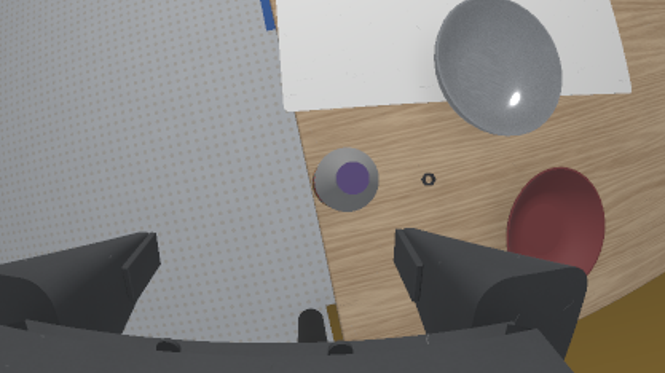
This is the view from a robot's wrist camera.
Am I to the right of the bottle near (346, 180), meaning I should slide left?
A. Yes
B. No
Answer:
B. No
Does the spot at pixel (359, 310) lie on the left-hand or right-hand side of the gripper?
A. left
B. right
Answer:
B. right
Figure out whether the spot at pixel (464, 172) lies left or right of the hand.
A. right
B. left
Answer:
A. right
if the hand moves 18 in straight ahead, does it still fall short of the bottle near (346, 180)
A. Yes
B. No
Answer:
B. No
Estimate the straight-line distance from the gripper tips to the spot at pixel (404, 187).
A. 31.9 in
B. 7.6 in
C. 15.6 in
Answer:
C. 15.6 in
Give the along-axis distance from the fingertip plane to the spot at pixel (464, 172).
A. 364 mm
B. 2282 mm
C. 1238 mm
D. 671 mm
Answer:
A. 364 mm
